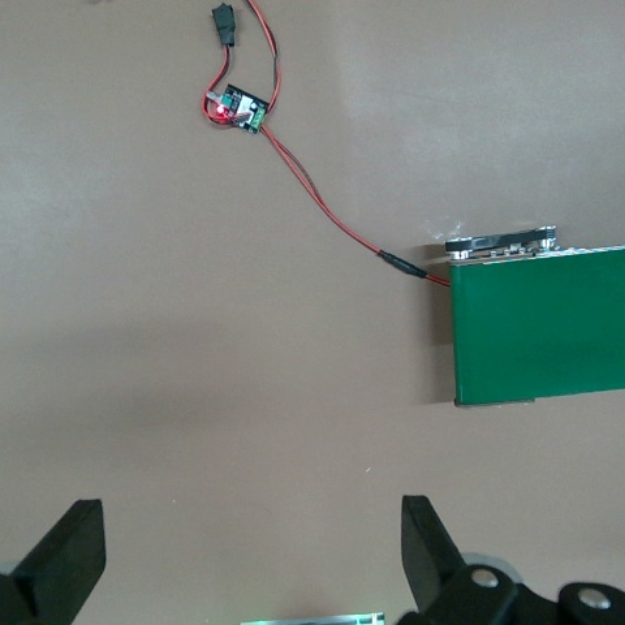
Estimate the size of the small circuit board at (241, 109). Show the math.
Real size ≈ 5.0 cm
Edges: (221, 99), (263, 120)
Apparent size = √((263 − 221)² + (120 − 99)²) = 47 px
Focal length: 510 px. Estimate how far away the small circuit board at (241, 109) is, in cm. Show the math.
Depth = focal length × real size ÷ apparent size = 510 × 5.0 ÷ 47 = 54.3 cm
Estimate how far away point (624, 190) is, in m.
0.55
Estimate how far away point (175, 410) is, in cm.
61.7
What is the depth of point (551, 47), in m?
0.53
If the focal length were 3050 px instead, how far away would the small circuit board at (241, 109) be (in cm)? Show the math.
Depth = focal length × real size ÷ apparent size = 3050 × 5.0 ÷ 47 = 324.5 cm
